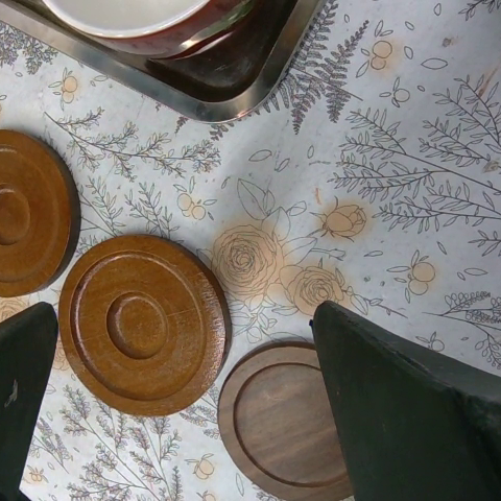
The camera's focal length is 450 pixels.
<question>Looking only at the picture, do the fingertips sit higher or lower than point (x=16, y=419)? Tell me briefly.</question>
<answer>In the picture, the fingertips appear higher than point (x=16, y=419).</answer>
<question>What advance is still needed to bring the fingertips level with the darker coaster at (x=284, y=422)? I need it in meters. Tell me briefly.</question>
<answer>Roughly 0.006 metres.</answer>
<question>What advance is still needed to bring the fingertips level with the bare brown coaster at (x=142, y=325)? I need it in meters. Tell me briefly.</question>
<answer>Roughly 0.060 metres.</answer>
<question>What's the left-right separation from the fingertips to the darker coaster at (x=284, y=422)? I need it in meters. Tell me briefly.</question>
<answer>From here, 0.054 metres right.</answer>
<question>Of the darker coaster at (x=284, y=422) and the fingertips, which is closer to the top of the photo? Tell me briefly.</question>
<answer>The fingertips are nearer the top of the photo than the darker coaster at (x=284, y=422).</answer>
